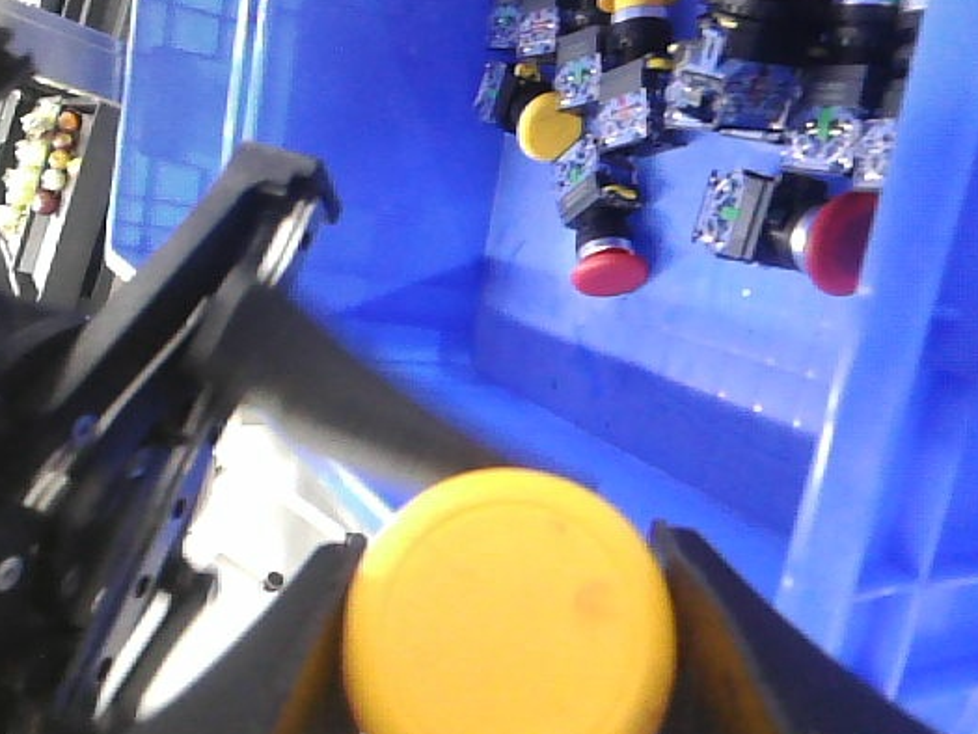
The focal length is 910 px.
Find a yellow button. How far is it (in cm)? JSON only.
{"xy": [546, 131], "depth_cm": 48.9}
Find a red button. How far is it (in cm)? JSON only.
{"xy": [610, 272], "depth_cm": 44.3}
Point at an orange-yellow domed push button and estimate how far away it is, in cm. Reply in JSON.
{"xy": [509, 649], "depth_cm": 10.7}
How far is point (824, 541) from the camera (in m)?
0.168
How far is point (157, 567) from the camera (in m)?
0.180
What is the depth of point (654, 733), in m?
0.105
